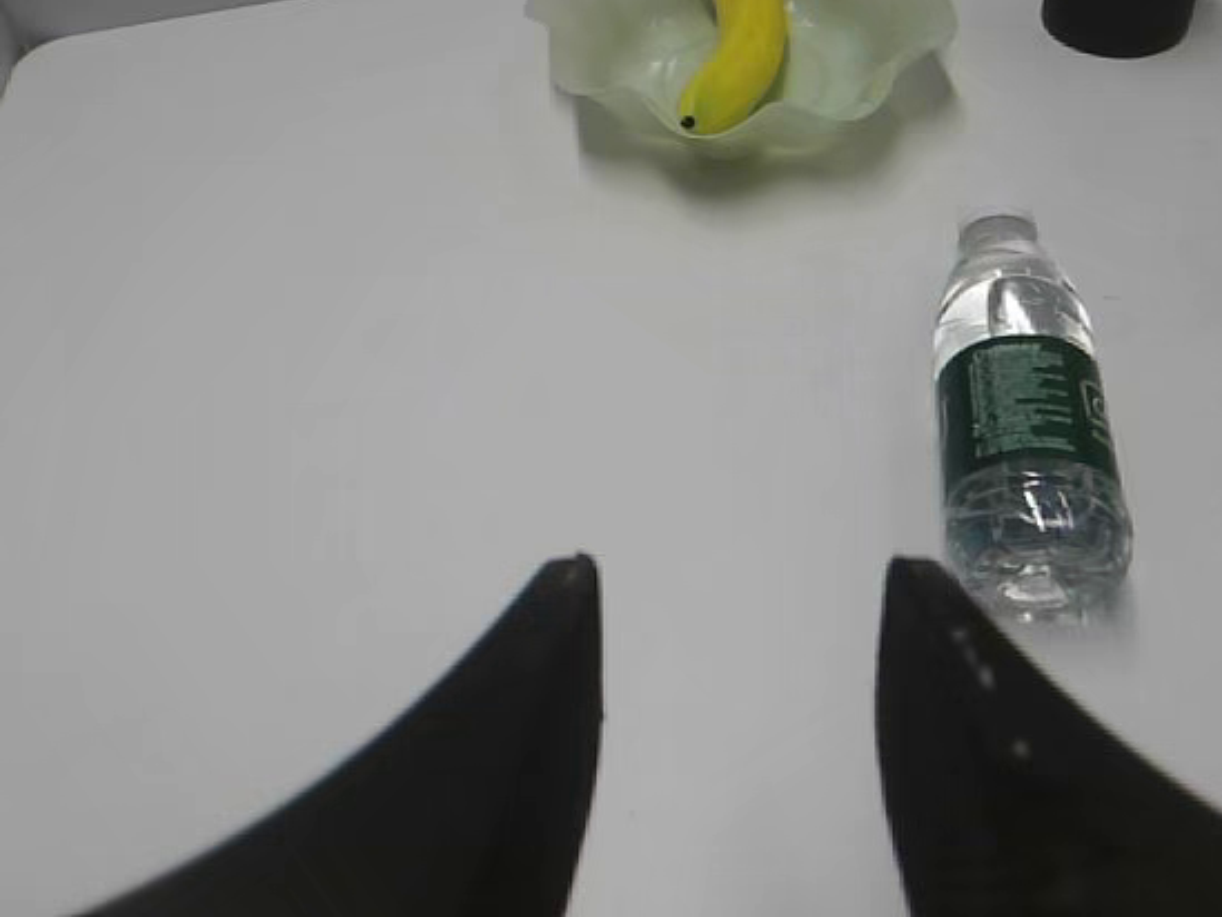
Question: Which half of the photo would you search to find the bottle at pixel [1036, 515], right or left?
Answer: Right.

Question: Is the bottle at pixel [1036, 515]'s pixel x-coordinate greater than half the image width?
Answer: Yes.

